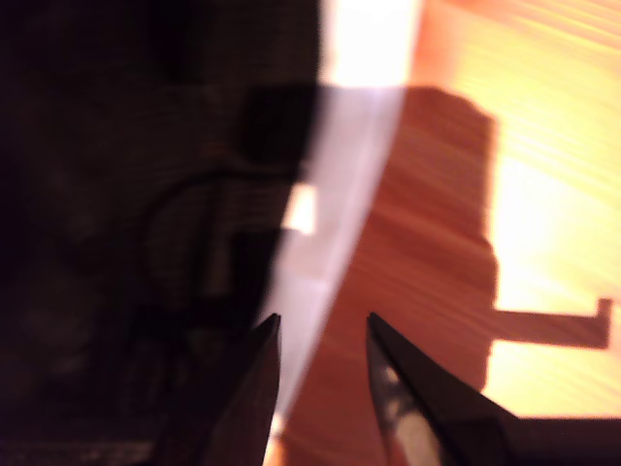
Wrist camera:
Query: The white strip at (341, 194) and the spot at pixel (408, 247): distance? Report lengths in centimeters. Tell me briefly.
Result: Around 3.6 centimeters.
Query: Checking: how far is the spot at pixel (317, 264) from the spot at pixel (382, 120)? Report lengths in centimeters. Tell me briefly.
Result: Estimated: 6.5 centimeters.
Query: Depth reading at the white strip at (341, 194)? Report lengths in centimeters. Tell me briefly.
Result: 18.0 centimeters from the camera.
